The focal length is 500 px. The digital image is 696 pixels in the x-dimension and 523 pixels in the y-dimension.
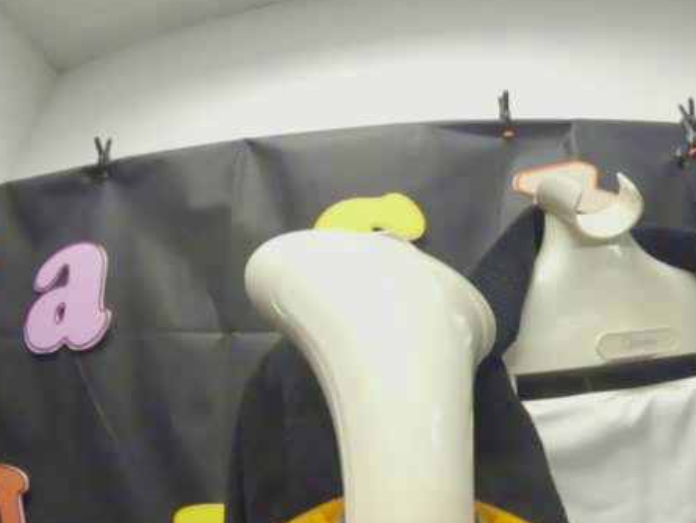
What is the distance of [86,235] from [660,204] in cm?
106.4

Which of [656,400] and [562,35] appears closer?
[656,400]

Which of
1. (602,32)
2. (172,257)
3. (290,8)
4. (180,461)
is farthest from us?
(290,8)

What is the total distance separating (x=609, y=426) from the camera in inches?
7.58

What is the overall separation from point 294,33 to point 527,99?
699mm

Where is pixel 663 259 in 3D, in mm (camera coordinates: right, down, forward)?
(192, -5, 266)

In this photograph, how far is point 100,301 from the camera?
2.643 ft

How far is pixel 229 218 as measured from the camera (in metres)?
0.86

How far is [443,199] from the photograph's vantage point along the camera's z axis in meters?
0.83

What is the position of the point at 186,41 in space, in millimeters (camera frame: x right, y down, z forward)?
(-525, -787, 1377)

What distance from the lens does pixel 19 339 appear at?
79.2 centimetres

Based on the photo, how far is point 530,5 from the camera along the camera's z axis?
1122mm

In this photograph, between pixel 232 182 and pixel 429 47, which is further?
pixel 429 47

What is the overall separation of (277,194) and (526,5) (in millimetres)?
914

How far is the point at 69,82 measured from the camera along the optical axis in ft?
4.77

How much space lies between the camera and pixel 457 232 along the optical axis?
79.1 centimetres

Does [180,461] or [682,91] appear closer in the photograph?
[180,461]

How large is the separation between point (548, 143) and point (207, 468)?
2.830 ft

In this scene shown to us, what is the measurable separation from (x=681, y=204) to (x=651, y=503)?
778mm

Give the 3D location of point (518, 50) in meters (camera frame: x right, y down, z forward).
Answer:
(0.374, -0.573, 1.031)

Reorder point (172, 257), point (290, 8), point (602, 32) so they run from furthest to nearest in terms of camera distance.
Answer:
point (290, 8)
point (602, 32)
point (172, 257)

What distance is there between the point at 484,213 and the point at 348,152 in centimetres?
27.9

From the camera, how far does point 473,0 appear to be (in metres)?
1.17
